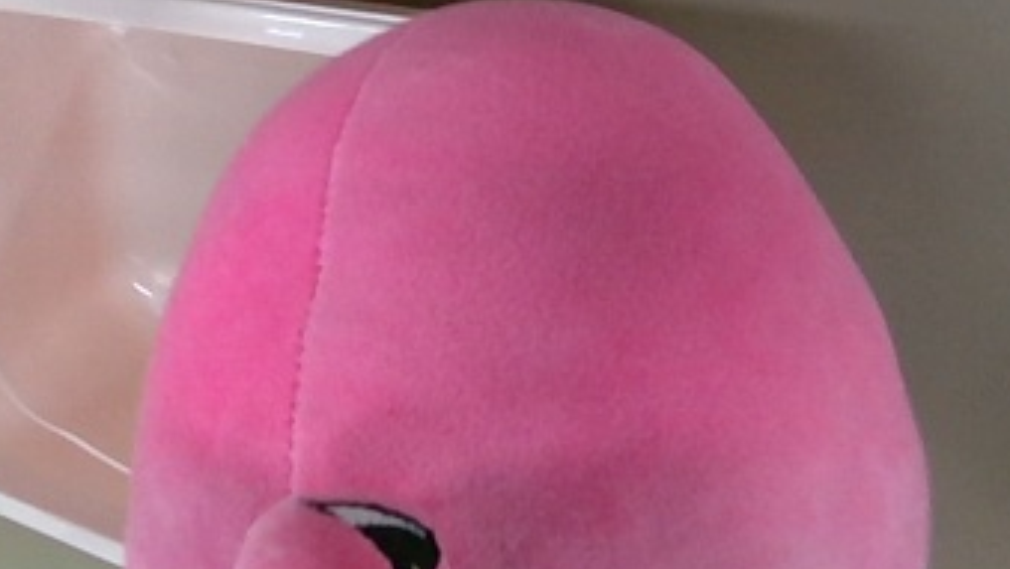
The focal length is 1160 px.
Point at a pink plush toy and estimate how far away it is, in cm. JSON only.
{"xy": [516, 290], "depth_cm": 16.6}
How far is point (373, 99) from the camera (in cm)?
19.2
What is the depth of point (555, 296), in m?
0.167
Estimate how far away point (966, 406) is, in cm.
42.9
